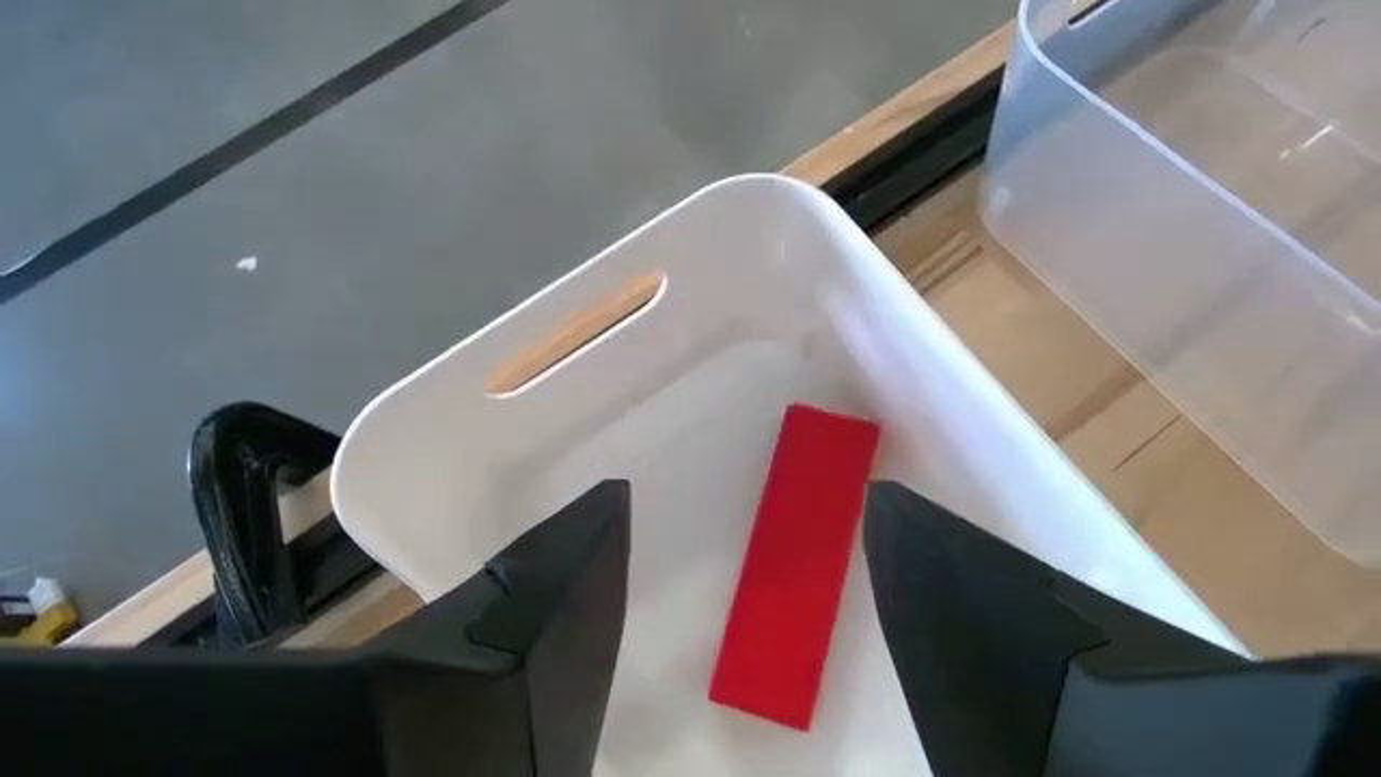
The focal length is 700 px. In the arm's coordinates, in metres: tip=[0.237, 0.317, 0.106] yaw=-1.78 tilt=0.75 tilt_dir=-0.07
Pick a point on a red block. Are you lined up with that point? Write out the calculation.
Red block: at (773, 648)
Spot straight below the gripper: (778, 593)
Error right in the image ≈ -0.002 m
Error up in the image ≈ -0.016 m
Image right, in the arm's axes = (cos(yaw), sin(yaw)) = (cos(-1.78), sin(-1.78)) = (-0.208, -0.978)
Image up, in the arm's axes = (-sin(yaw), cos(yaw)) = (0.978, -0.208)
Move = error right · image right + error up · image up = -0.002 · (-0.208, -0.978) + (-0.016) · (0.978, -0.208) = (-0.015, 0.005) m
New position = tip + move = (0.237, 0.317) + (-0.015, 0.005) = (0.222, 0.322) m
Distance to move = √((-0.015)² + 0.005²) = 0.016 m
Lined up (within 0.02 m)? 0.016 < 0.02, so yes
